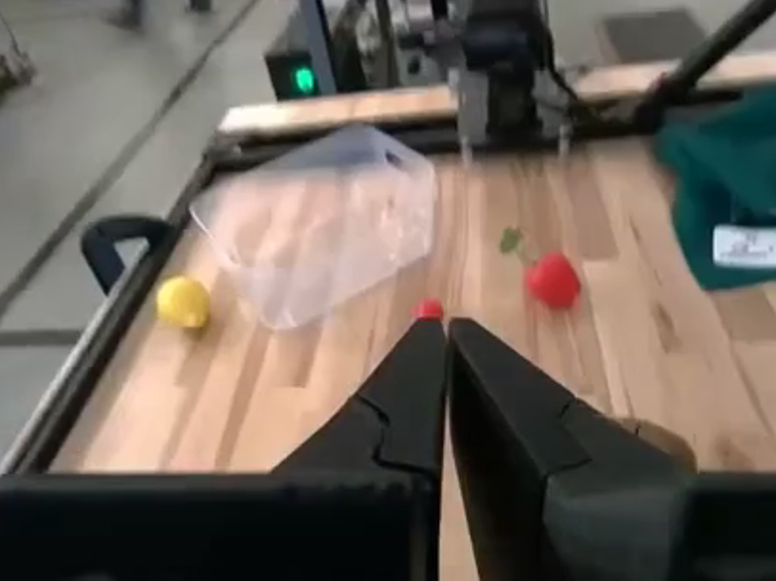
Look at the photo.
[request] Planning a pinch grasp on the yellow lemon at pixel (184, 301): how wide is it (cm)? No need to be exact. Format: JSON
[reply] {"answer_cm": 4}
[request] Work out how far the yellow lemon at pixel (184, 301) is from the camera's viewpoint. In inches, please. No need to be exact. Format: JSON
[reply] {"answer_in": 21}
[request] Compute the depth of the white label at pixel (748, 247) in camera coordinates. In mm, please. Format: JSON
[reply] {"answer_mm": 521}
